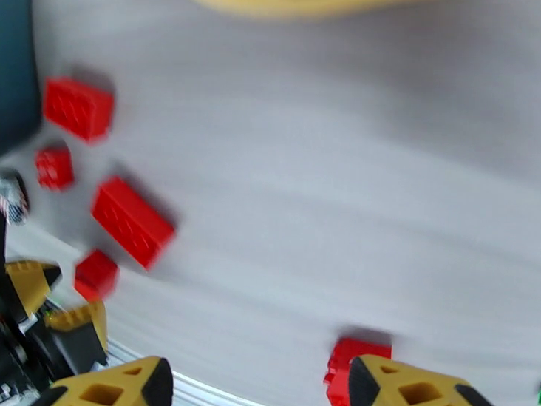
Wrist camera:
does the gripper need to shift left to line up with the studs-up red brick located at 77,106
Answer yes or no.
Yes
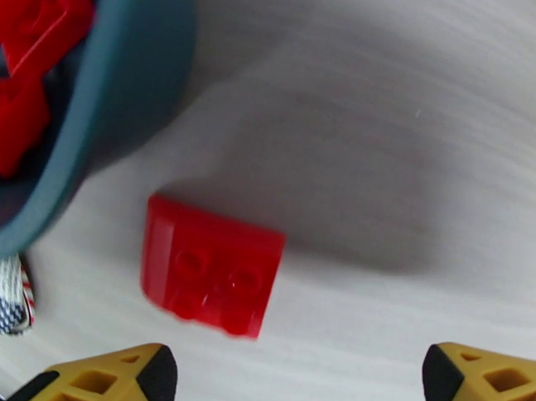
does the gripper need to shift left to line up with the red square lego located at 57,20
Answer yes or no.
Yes
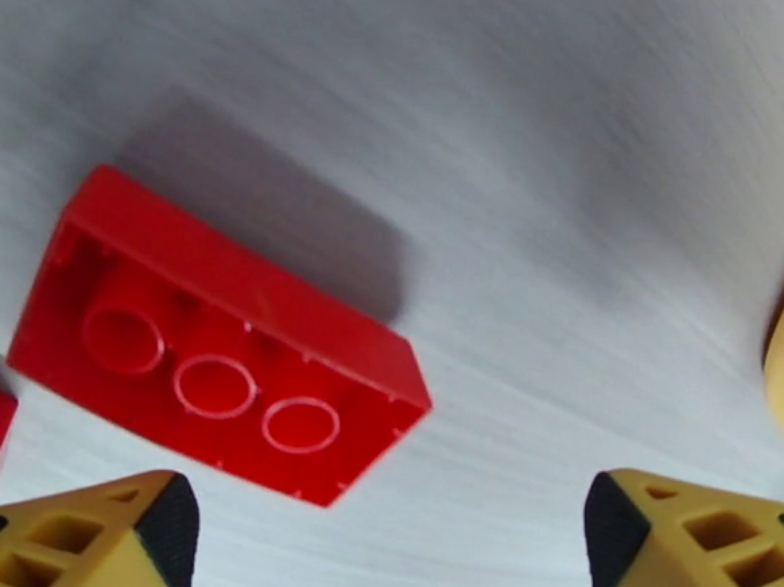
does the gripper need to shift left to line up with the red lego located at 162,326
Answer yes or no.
Yes
